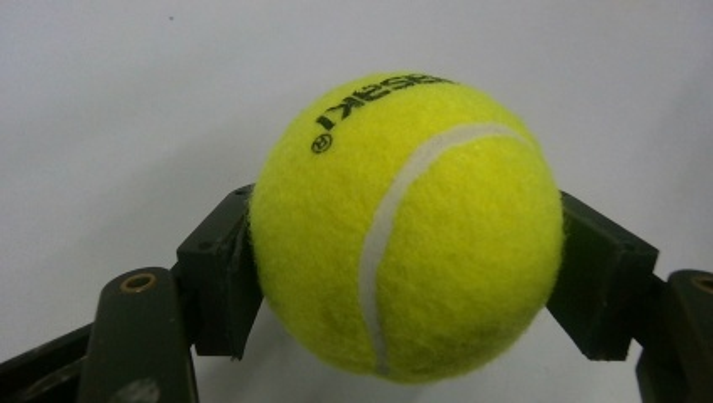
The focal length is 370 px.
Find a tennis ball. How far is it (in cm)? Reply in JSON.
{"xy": [407, 207], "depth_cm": 5.9}
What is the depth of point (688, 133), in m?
0.21
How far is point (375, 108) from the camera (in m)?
0.07
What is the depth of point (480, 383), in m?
0.13
